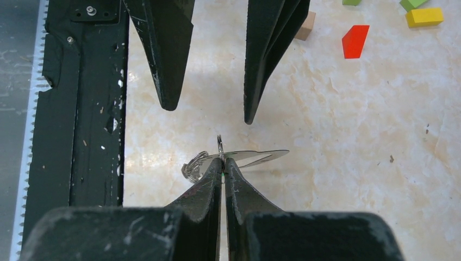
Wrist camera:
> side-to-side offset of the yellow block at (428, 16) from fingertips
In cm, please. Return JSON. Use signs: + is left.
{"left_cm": -32.2}
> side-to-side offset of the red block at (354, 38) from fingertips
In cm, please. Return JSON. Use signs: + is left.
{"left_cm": -19.1}
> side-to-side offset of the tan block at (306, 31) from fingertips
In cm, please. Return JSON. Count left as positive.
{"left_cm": -11.8}
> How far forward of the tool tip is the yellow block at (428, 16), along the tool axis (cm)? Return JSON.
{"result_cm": 30.2}
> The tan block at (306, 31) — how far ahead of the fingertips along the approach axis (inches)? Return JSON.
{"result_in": 10.2}
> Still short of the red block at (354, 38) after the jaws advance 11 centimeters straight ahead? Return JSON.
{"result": true}
